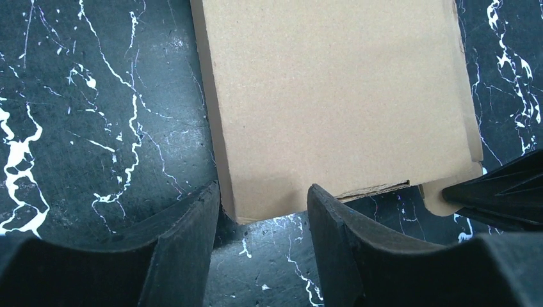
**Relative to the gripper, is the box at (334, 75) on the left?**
No.

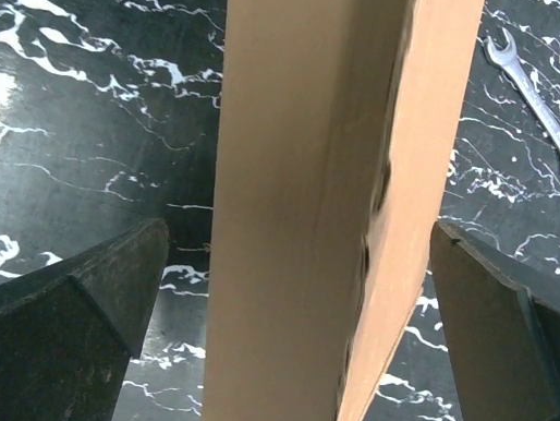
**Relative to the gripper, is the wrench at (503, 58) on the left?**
No.

